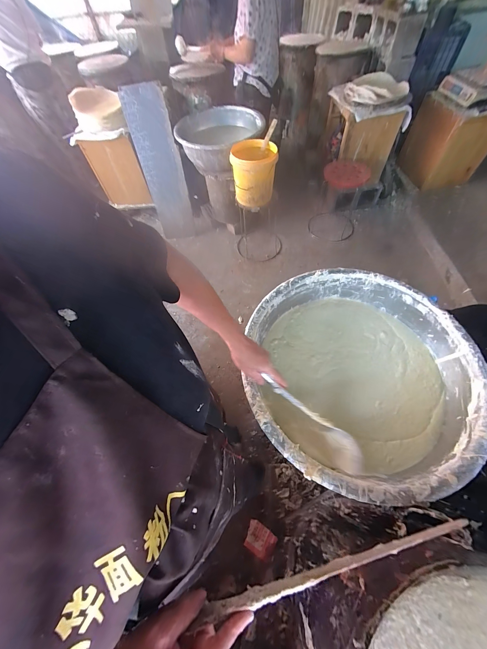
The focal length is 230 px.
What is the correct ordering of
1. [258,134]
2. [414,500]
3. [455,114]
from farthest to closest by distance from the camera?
[455,114] > [258,134] > [414,500]

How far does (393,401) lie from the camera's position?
24.36 inches

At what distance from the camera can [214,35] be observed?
1.455 metres

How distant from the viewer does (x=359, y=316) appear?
76.6cm

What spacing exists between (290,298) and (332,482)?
48.4cm

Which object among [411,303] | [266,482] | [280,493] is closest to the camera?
[411,303]

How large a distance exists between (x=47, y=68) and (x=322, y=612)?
3.066m

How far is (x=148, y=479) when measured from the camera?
18.8cm

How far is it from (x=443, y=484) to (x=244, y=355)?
46.2cm

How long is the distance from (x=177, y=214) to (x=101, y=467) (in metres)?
2.049

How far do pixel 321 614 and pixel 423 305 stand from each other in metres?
0.721

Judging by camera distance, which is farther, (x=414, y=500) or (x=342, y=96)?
(x=342, y=96)

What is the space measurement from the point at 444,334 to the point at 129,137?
2.011m

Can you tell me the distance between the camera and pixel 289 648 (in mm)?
698

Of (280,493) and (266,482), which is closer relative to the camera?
(280,493)

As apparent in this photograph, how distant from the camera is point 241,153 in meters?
1.319

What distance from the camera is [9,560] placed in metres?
0.138

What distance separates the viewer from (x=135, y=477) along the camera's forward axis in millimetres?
179

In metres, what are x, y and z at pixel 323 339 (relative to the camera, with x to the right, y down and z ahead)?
(0.251, 0.047, 0.722)

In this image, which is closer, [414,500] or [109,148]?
[414,500]

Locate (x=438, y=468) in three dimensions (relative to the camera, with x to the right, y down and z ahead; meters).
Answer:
(0.409, 0.302, 0.484)

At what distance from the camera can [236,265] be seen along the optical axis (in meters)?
1.751

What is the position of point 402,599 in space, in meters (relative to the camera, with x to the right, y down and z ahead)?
(0.200, 0.346, 0.291)
